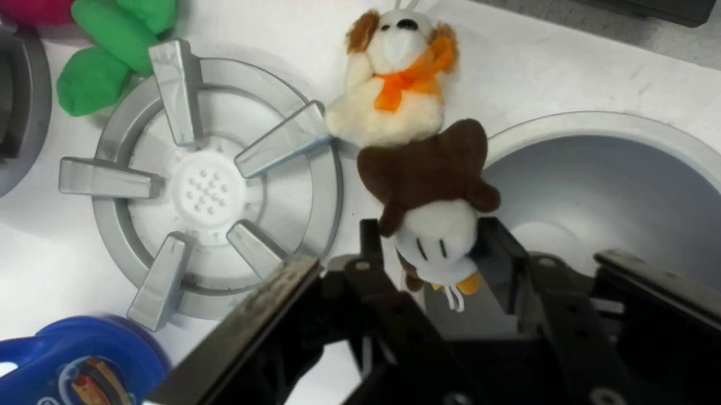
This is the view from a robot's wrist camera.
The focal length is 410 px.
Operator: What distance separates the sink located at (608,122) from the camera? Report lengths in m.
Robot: Roughly 0.196 metres
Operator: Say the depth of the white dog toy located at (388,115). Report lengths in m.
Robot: Roughly 0.164 metres
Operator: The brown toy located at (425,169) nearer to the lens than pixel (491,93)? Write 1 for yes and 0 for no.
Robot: 1
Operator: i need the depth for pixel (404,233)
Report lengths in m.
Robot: Roughly 0.155 metres
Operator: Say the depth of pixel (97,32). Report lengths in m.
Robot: Roughly 0.204 metres
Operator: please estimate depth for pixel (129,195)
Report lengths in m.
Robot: Roughly 0.203 metres
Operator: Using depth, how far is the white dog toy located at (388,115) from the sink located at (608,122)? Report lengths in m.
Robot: Roughly 0.111 metres
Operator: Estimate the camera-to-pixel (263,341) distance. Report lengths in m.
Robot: Roughly 0.093 metres
